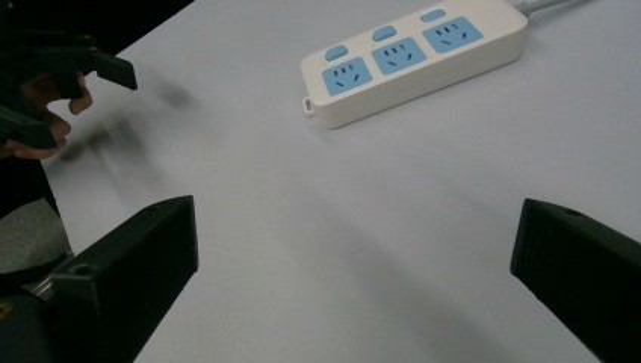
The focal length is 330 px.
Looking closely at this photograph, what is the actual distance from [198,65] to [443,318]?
0.370 meters

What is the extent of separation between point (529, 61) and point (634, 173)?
109mm

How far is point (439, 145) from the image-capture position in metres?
0.230

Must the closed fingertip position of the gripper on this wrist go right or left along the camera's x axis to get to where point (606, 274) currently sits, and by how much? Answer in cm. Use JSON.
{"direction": "right", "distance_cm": 5.0}

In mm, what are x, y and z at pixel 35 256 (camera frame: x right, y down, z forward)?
(-1115, 295, 1279)

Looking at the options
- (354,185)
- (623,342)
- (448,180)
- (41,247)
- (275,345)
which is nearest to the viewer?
(623,342)

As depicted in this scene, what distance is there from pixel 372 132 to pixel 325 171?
48 millimetres

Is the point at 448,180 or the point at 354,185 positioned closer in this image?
the point at 448,180

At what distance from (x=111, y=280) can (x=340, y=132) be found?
0.721 ft

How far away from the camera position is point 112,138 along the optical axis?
36.6cm

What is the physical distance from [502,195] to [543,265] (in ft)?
0.416

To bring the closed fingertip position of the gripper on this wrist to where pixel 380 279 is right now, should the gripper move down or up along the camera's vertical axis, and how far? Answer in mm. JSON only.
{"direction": "down", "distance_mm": 51}

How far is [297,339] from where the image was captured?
189 millimetres

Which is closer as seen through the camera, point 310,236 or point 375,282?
point 375,282

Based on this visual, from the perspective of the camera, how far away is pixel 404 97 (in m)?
0.255

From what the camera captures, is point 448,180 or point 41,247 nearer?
point 448,180

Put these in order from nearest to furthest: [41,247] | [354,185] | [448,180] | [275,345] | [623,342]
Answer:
[623,342], [275,345], [448,180], [354,185], [41,247]

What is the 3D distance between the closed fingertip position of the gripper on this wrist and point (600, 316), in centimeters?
7.0

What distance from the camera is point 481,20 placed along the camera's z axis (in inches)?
9.59

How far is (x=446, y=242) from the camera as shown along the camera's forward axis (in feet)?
0.633

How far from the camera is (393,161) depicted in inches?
9.24

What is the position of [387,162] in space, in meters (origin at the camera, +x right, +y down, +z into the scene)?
(0.049, -0.013, 0.236)

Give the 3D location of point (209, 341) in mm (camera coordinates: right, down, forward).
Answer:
(-69, 100, 205)

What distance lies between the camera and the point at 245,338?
19.9cm

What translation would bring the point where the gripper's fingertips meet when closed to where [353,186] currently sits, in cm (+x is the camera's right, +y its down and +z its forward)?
(1.5, -0.3, 12.2)

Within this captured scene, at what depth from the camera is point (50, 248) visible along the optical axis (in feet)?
4.176

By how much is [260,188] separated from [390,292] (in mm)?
127
